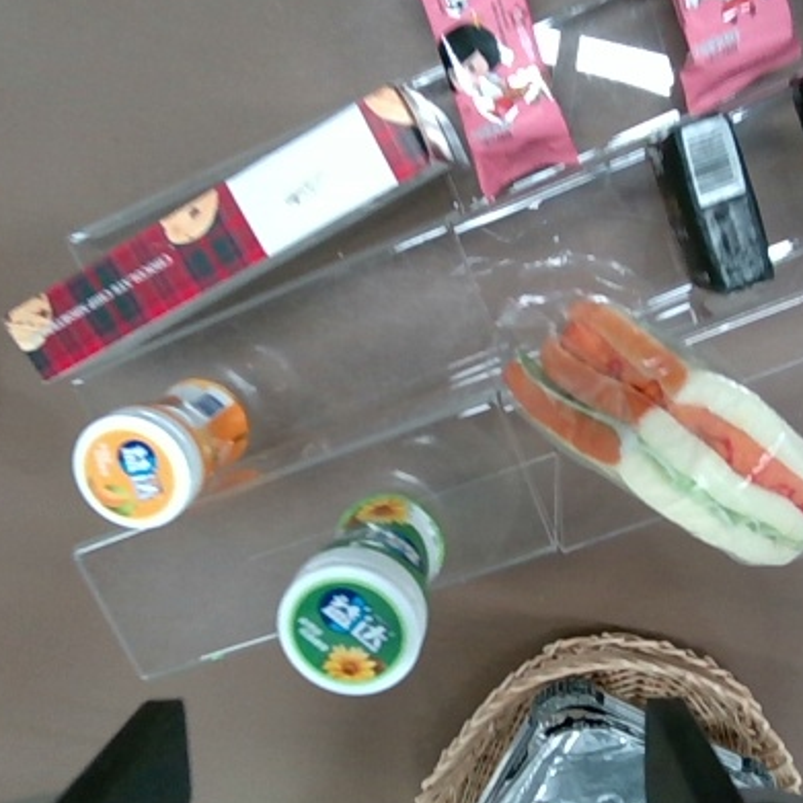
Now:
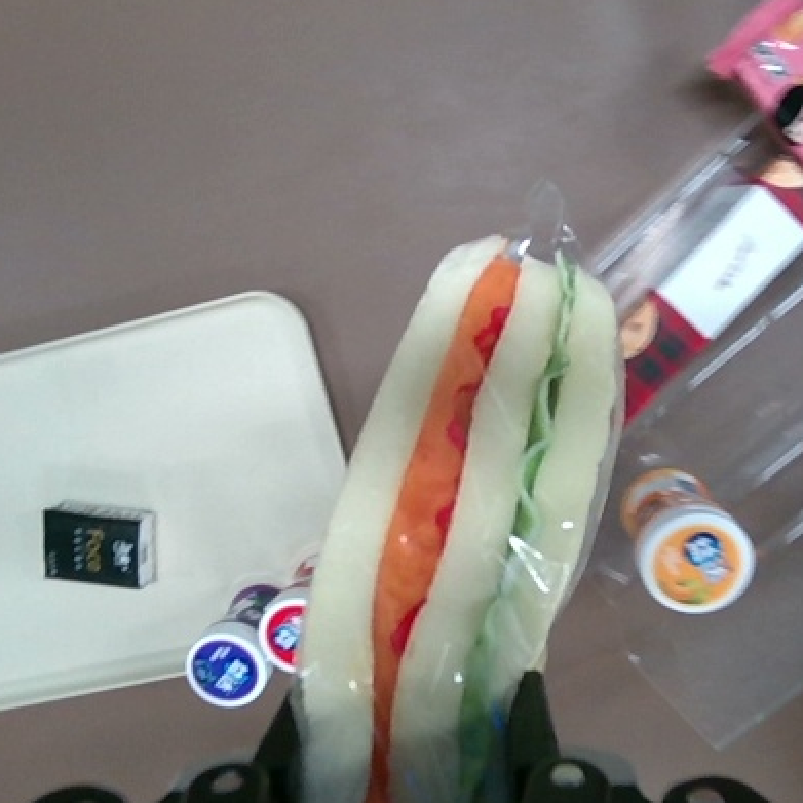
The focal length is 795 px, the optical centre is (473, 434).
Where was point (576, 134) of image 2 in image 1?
[288, 8]
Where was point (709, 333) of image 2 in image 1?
[270, 249]
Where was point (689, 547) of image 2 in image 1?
[124, 452]
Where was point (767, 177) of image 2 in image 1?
[368, 99]
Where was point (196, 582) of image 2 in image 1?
out of view
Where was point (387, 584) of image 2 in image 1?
out of view
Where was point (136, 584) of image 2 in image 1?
out of view
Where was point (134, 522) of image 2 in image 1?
out of view
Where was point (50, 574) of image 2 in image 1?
out of view
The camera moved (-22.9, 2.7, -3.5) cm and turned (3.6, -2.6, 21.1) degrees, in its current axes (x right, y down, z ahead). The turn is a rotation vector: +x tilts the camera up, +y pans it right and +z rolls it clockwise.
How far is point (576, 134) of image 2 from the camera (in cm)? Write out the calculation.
Same point in image 1: (288, 8)
Lens distortion: small
With the camera's turn undone = (288, 8) rotated by (-3.6, 2.6, -21.1) degrees = (204, 158)
Parallax in x = 204 - 576 = -372 px
Pixels from centre = 204 - 473 = -269 px
Depth = (focal length * move right - pixels from centre * move ahead) / parallax = (795 * (-22.9) - (-269) * (-3.5)) / (-372) = (-18205.5 - 941.5) / (-372) = -19147 / (-372) = 51.5 cm
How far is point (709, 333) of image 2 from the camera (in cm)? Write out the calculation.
Same point in image 1: (270, 249)
Lens distortion: small
With the camera's turn undone = (270, 249) rotated by (-3.6, 2.6, -21.1) degrees = (266, 378)
Parallax in x = 266 - 709 = -443 px
Pixels from centre = 266 - 473 = -207 px
Depth = (focal length * move right - pixels from centre * move ahead) / parallax = (795 * (-22.9) - (-207) * (-3.5)) / (-443) = (-18205.5 - 724.5) / (-443) = -18930 / (-443) = 42.7 cm
